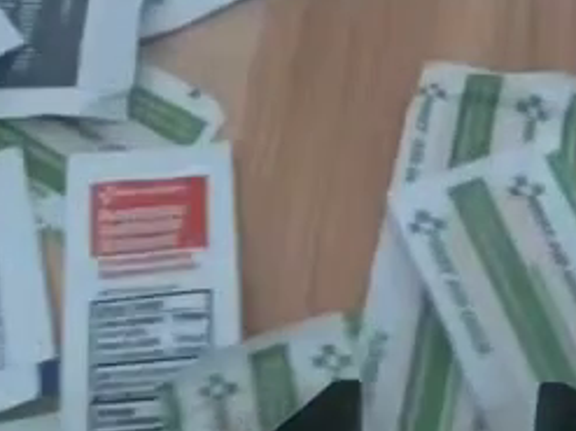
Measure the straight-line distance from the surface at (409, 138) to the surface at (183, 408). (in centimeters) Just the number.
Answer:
6.5
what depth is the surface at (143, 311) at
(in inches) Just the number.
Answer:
5.4
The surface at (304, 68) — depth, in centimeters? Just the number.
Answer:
15.5
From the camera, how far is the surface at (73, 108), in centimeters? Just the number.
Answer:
15.2
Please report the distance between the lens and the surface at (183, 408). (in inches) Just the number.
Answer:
5.1
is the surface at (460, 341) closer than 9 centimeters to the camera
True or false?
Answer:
False.
